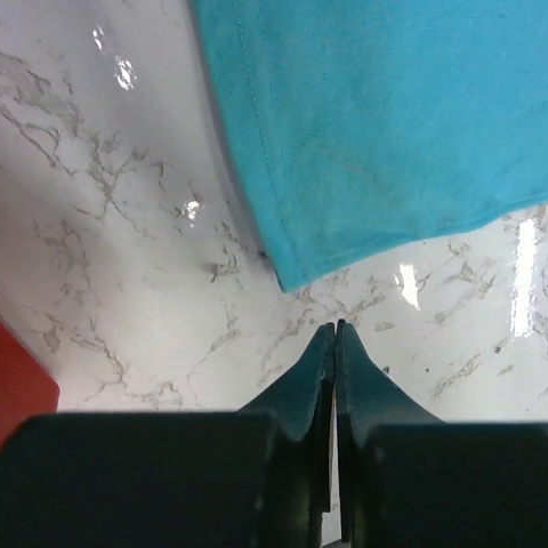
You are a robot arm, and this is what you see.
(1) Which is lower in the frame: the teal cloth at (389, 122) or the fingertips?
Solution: The fingertips
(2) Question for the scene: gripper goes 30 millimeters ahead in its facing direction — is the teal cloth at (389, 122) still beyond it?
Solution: Yes
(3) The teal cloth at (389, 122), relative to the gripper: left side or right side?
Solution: right
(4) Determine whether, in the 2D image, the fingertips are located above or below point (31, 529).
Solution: Above
